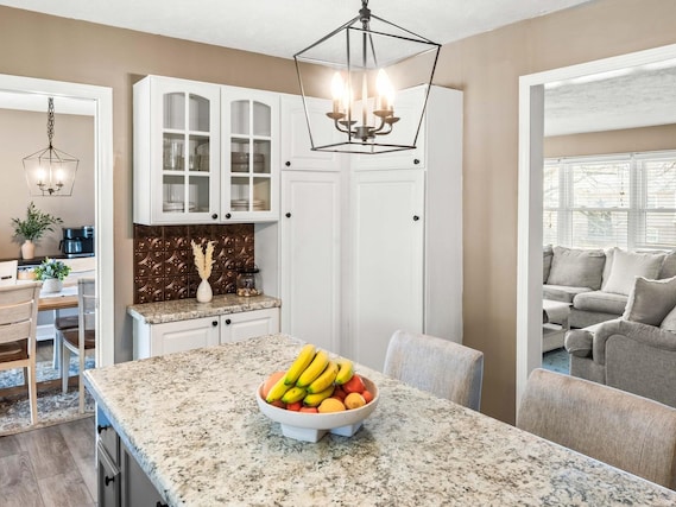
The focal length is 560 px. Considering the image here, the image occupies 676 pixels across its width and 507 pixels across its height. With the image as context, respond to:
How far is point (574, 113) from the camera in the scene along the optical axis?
6.12 meters

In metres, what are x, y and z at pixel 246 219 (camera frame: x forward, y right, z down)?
(3.52, -0.58, -0.22)

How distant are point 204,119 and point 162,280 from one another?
1056mm

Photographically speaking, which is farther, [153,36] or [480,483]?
[153,36]

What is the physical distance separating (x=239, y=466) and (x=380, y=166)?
8.68 ft

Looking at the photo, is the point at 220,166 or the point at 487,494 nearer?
the point at 487,494

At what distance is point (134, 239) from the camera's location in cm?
342

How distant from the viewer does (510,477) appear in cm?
126

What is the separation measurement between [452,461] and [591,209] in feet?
23.6

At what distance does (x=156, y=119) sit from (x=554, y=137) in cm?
639

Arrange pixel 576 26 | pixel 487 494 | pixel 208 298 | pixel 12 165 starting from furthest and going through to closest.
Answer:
pixel 12 165
pixel 208 298
pixel 576 26
pixel 487 494

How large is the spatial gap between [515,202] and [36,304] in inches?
125

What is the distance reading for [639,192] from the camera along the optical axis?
23.7 ft

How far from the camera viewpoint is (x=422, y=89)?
3.36 m

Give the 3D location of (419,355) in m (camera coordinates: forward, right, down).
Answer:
(2.18, 0.32, 0.40)

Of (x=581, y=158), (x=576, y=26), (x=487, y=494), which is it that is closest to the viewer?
(x=487, y=494)

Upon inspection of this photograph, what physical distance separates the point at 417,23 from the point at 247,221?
155cm

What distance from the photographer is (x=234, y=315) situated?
3.41 metres

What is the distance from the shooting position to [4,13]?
290 centimetres

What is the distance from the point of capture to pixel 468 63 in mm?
3468

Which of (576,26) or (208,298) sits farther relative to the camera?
(208,298)

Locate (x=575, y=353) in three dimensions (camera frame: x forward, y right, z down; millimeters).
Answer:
(4083, 1718, 722)

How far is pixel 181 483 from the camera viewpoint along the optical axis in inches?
48.4
